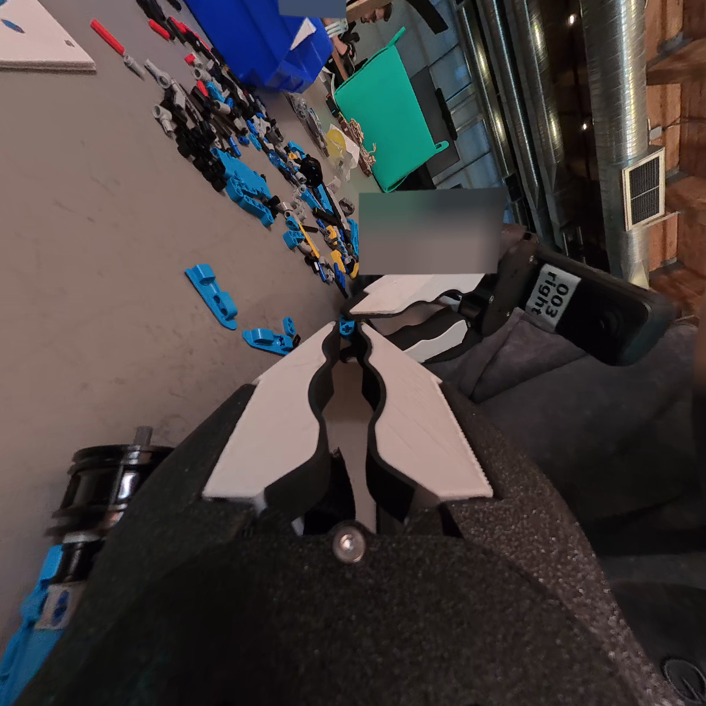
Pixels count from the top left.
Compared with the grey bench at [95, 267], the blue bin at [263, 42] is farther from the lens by 0.19 meters.
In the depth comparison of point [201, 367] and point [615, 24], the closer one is point [201, 367].
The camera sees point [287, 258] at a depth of 0.27 meters.
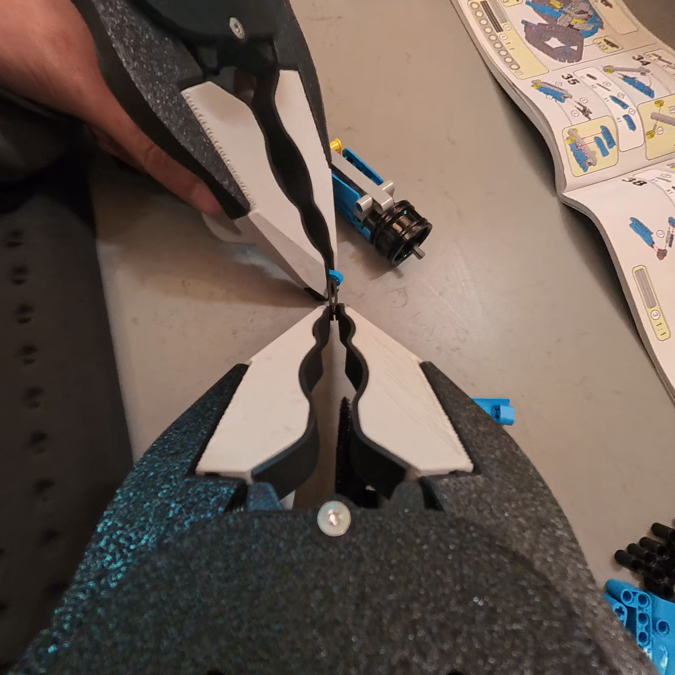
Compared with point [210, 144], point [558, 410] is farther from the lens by 0.06 meters.
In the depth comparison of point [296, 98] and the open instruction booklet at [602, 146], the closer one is point [296, 98].
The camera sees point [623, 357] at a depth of 0.17 meters.
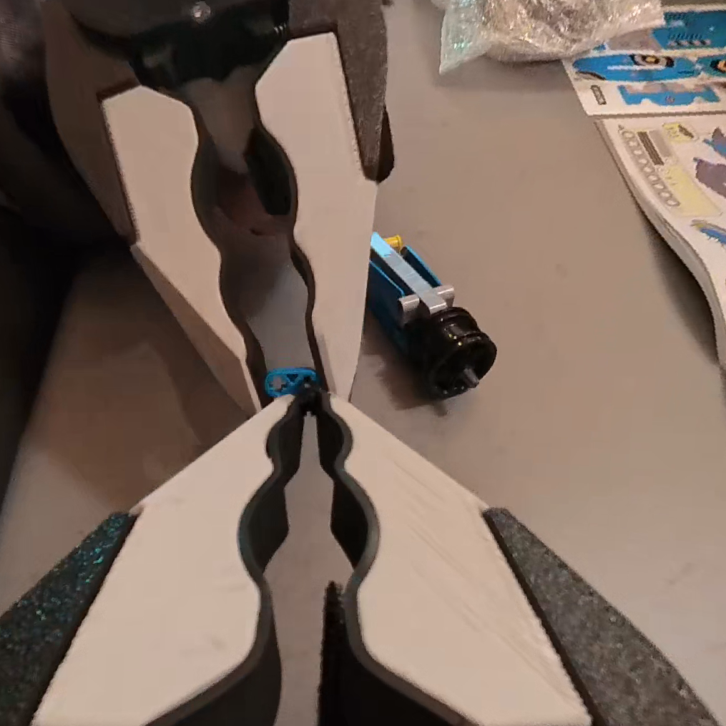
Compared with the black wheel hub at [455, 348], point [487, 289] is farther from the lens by 0.07 meters.
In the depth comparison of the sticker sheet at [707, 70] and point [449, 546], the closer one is point [449, 546].
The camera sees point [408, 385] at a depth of 0.25 meters.
